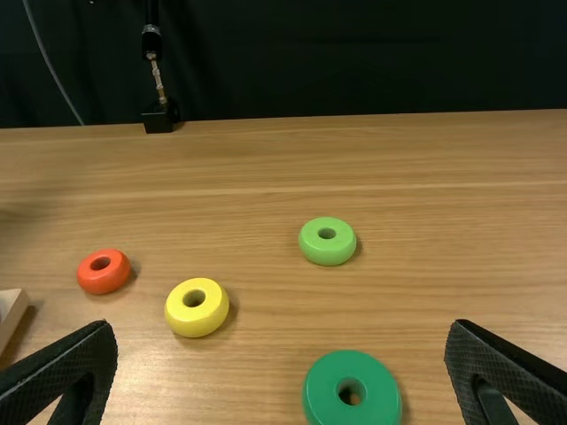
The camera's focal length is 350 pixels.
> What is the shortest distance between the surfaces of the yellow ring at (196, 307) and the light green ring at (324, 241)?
0.08 m
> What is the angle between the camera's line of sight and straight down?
53°
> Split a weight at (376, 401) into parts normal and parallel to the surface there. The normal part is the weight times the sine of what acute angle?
88°
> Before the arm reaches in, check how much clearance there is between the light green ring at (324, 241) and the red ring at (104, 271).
0.15 m
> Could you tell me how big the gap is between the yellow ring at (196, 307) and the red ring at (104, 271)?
0.06 m
